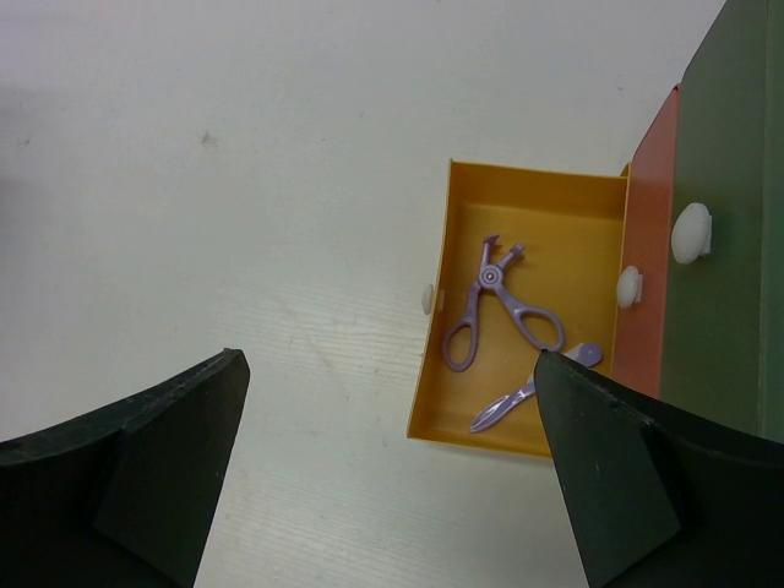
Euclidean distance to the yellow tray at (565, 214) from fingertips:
25.8 cm
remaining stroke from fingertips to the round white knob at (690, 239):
3.8 cm
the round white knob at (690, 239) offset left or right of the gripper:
10.2 cm right
